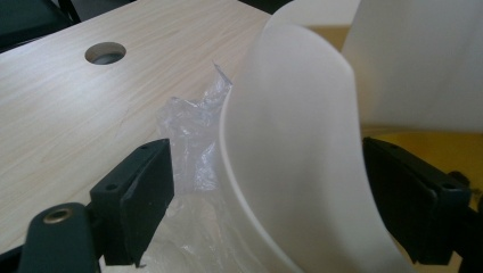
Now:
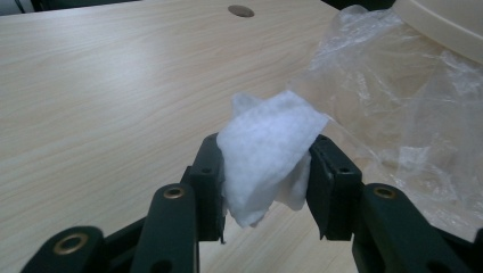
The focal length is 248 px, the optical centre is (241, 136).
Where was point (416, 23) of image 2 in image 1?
[233, 210]
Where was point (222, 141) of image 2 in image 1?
moved
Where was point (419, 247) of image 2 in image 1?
on the gripper
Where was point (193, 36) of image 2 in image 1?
[8, 134]
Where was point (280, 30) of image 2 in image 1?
[160, 73]
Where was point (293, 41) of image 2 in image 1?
[176, 90]
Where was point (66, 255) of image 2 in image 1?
on the gripper
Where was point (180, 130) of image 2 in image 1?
out of view
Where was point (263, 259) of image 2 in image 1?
out of view
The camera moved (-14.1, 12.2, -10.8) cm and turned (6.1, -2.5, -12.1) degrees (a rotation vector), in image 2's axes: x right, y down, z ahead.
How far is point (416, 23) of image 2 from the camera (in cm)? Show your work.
In image 1: (233, 210)
Lens distortion: small
With the camera's turn undone = (233, 210) rotated by (-6.1, 2.5, 12.1) degrees = (225, 237)
Disparity in y = 237 - 23 = 214 px
Pixels from centre = 237 - 136 = 101 px
Depth = (focal length × move down - pixels from centre × move ahead) / disparity = (248 × 12.2 - 101 × (-10.8)) / 214 = (3025.6 - (-1090.8)) / 214 = 4116.4 / 214 = 19.2 cm
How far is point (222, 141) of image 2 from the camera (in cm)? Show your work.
In image 1: it moved, so can't triangulate
Depth by eye ≈ 9.2 cm
